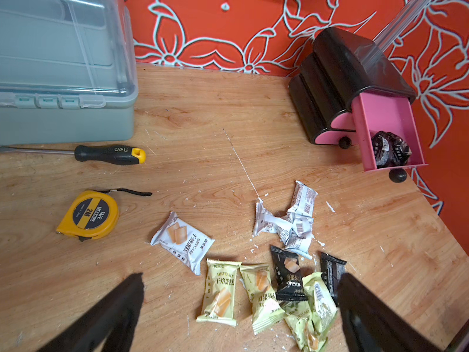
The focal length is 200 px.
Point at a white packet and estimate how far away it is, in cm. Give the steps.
Location: (187, 243)
Opposite edges: (161, 227), (204, 255)
Size in pixels = √((204 - 161)² + (255 - 227)²) = 51 px
Actual size ≈ 7.6 cm
Distance = focal length × actual size / size in pixels = 200 × 7.6 / 51 = 29.8 cm
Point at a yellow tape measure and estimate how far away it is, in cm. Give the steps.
Location: (91, 216)
Opposite edges: (85, 191), (115, 224)
Size in pixels = √((115 - 85)² + (224 - 191)²) = 45 px
Actual size ≈ 6.3 cm
Distance = focal length × actual size / size in pixels = 200 × 6.3 / 45 = 28.0 cm
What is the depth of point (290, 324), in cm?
29.2
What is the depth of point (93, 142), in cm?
33.1
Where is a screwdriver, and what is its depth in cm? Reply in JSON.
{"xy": [118, 154], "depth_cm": 31.7}
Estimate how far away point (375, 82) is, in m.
0.412
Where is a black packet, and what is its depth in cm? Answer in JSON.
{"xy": [290, 292], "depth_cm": 29.7}
